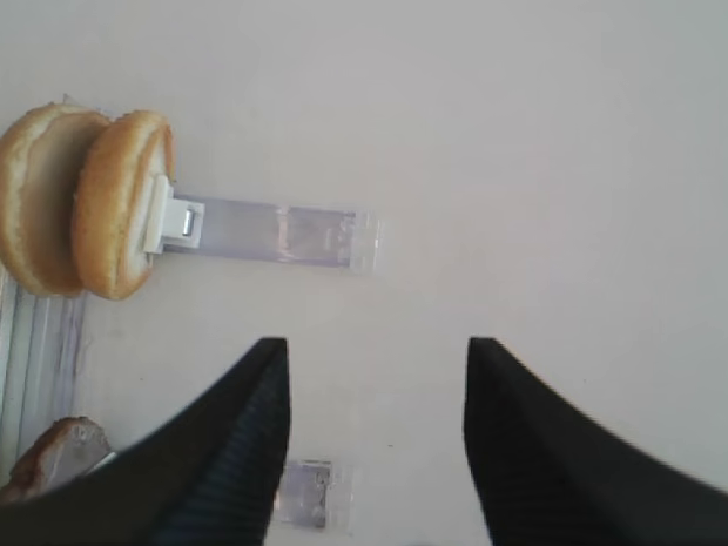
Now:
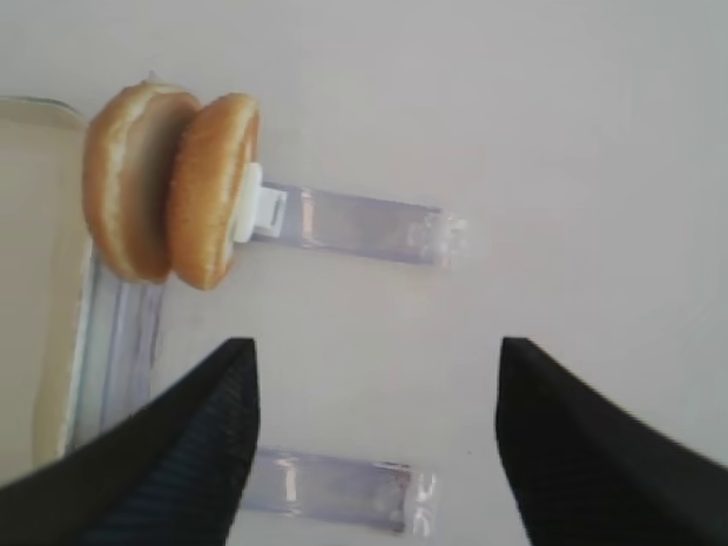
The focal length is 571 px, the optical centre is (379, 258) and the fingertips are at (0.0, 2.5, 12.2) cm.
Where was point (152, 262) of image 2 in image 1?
[58, 275]
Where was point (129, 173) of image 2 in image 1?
[31, 189]
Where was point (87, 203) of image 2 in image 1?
out of view
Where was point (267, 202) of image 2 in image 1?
[180, 213]
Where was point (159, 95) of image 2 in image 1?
[64, 115]
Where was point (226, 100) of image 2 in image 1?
[129, 116]
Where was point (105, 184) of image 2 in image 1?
[6, 201]
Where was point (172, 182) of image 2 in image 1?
[74, 196]
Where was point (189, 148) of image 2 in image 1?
[91, 163]
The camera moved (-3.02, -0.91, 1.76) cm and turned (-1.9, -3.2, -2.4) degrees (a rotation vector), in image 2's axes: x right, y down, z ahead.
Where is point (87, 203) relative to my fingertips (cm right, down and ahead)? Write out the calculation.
In image 1: out of view, so can't triangulate
Estimated depth ≈ 23.0 cm
Right of the camera ≈ -11.6 cm
Down from the camera ≈ -2.2 cm
Offset = (right, down, depth) - fingertips = (-11.6, -2.2, 23.0) - (0.0, 2.5, 12.2) = (-11.6, -4.7, 10.8) cm
Between the fingers? no
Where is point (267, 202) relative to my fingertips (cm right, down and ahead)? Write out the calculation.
In image 1: (180, 213)
Lens distortion: small
Without the rotation = (180, 213) rotated by (1.9, 3.2, 2.4) degrees = (217, 187)
Disparity in x = 217 - 267 = -50 px
Pixels from centre = 217 - 379 = -162 px
Depth = (focal length * move right - pixels from centre * move ahead) / disparity = (571 * (-3.02) - (-162) * 1.76) / (-50) = (-1724.42 - (-285.12)) / (-50) = -1439.3 / (-50) = 28.8 cm
Right of the camera = (x - centre x) * depth / focal length = (267 - 379) * 28.8 / 571 = -5.6 cm
Down from the camera = (y - centre y) * depth / focal length = (202 - 258) * 28.8 / 571 = -2.8 cm
Offset = (right, down, depth) - fingertips = (-5.6, -2.8, 28.8) - (0.0, 2.5, 12.2) = (-5.6, -5.3, 16.6) cm
Between the fingers? no
